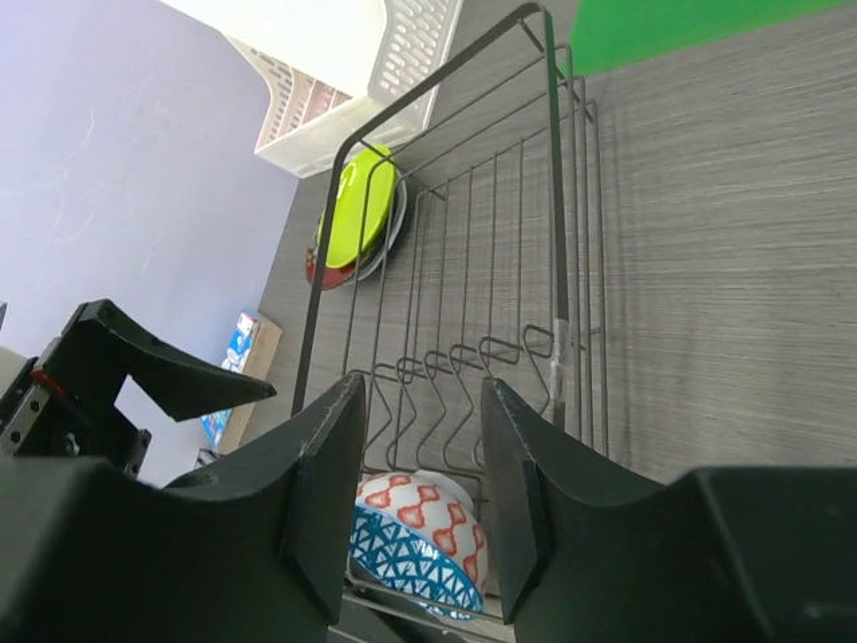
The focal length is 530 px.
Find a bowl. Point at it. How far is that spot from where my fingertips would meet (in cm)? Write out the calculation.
Where the fingertips would meet: pixel (420, 384), depth ≈ 14.9 cm
Bowl: pixel (418, 539), depth ≈ 30.0 cm
Forward = object depth - fingertip depth = 30.0 - 14.9 = 15.1 cm
Right of the fingertips ≈ -0.4 cm
Down from the fingertips ≈ 10.7 cm
Distance = √(forward² + right² + down²) = √(15.1² + (-0.4)² + 10.7²) = 18.5 cm
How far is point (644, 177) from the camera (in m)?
0.375
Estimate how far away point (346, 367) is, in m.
0.596
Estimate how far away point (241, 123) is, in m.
0.833
